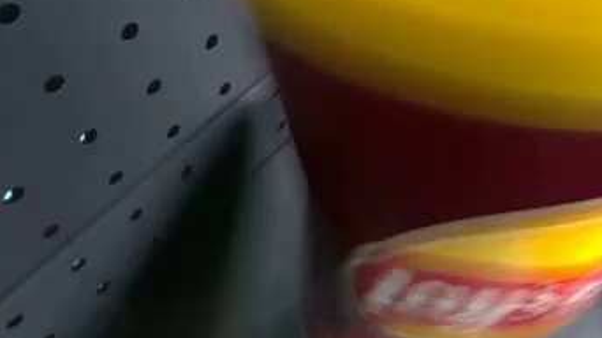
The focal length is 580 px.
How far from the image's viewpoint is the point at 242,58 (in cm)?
23.6

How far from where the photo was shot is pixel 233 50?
23.0 cm

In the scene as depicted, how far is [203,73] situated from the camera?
22.5 cm

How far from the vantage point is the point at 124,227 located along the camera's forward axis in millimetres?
239

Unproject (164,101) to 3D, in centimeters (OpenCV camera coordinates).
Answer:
(-4.8, -2.5, 21.9)

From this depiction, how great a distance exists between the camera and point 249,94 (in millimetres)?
253

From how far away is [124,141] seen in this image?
0.707 ft

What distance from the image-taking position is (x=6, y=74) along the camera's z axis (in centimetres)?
17.0

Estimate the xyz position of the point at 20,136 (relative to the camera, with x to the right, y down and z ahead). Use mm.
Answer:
(-83, -10, 185)

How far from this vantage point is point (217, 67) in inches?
9.03

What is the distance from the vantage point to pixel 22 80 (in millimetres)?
174

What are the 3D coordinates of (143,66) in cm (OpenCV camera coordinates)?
(-5.2, -3.5, 20.2)
